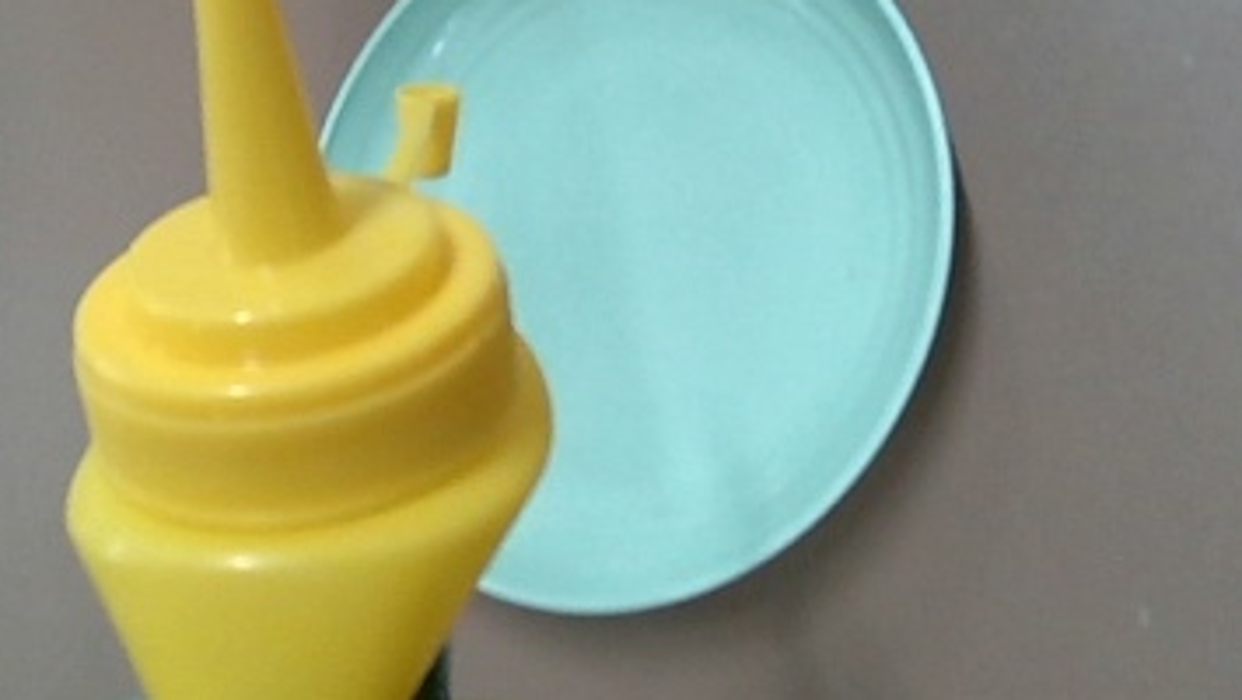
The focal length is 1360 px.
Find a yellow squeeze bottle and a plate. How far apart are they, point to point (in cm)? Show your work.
Yellow squeeze bottle: pixel (306, 372), depth ≈ 10.8 cm
Plate: pixel (704, 138), depth ≈ 37.2 cm
Difference across the image ≈ 8.2 cm
Depth difference = 37.2 − 10.8 = 26.4 cm
Total distance = √(difference across the image² + depth difference²) = √(8.2² + 26.4²) = 27.6 cm
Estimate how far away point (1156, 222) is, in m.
0.31
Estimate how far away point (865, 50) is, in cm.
34.3
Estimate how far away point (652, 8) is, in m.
0.39
